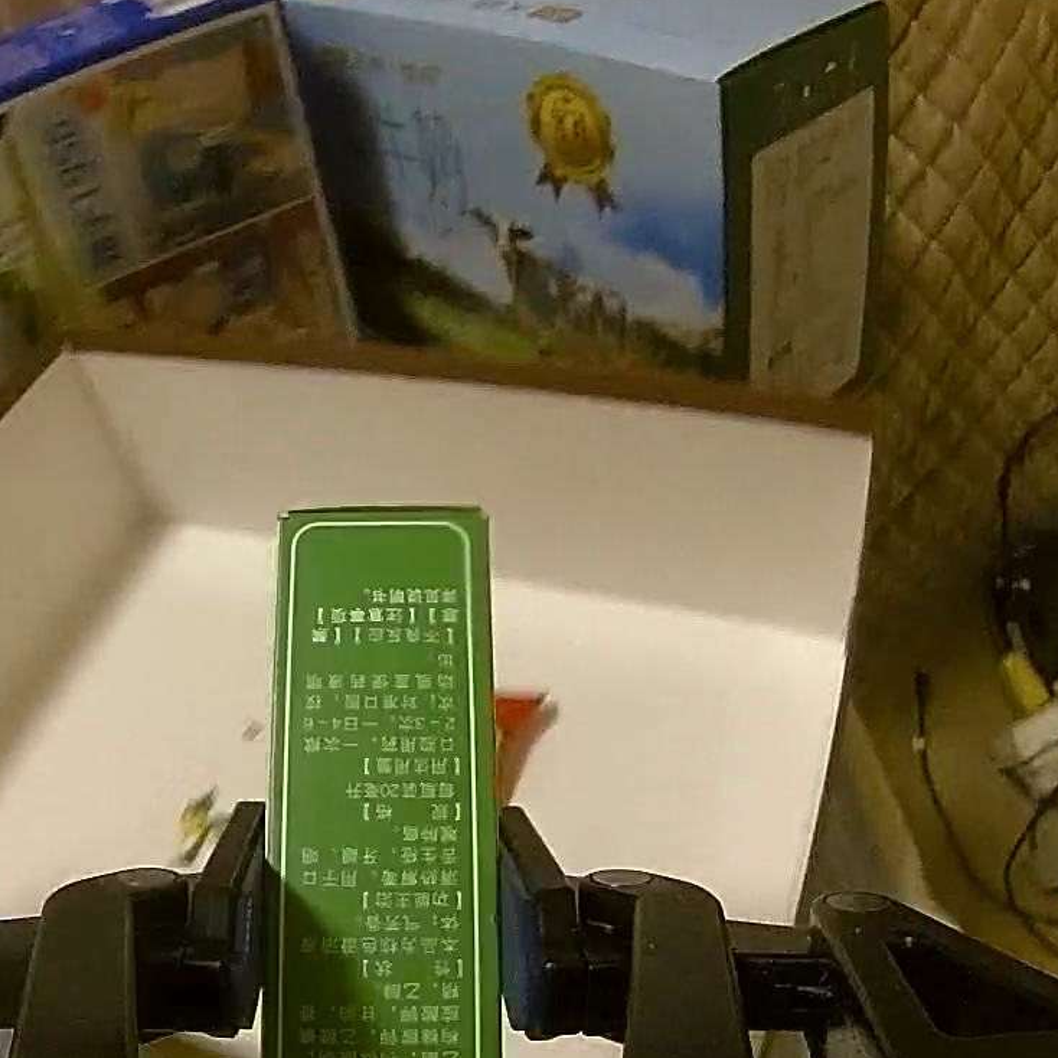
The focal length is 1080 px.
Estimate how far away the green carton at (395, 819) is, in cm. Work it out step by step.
Physical size ≈ 2.7 cm
Edges: (267, 819), (499, 819)
Apparent size = 499 − 267 = 232 px
Depth = focal length × physical size / apparent size = 1080 × 2.7 / 232 = 12.6 cm
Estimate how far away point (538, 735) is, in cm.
40.2
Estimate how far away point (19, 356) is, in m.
0.477
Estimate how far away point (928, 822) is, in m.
0.654
